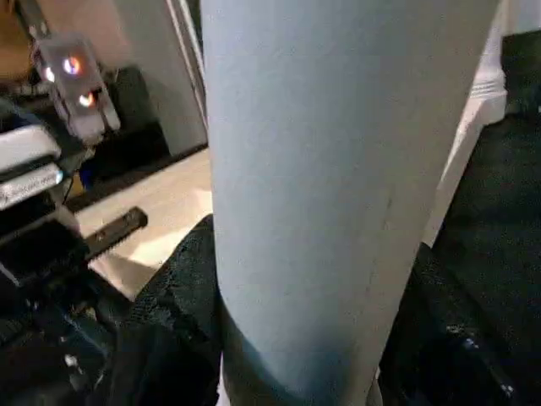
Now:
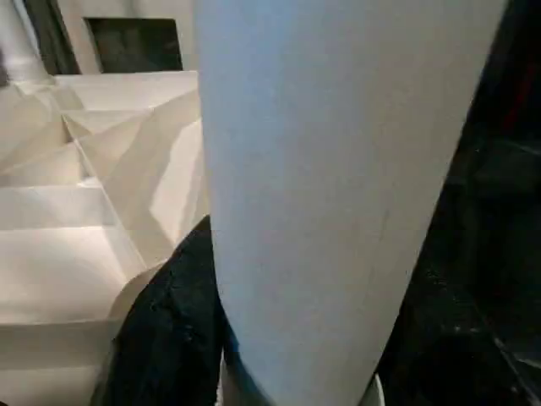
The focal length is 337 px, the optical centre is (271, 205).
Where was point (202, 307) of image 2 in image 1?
on the gripper
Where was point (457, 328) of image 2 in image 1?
on the gripper
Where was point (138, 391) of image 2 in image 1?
on the gripper
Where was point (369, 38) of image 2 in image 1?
out of view
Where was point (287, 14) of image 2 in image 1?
out of view
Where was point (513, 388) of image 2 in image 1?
on the gripper
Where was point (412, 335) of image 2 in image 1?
on the gripper
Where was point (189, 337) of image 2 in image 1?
on the gripper
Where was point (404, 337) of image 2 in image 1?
on the gripper
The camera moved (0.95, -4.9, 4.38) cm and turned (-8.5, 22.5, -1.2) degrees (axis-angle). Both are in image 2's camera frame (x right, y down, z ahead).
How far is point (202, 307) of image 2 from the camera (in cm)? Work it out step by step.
In image 1: it moves with the camera, so can't triangulate
Depth ≈ 6.8 cm
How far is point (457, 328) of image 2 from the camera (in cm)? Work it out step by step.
In image 1: it moves with the camera, so can't triangulate
Depth ≈ 5.9 cm
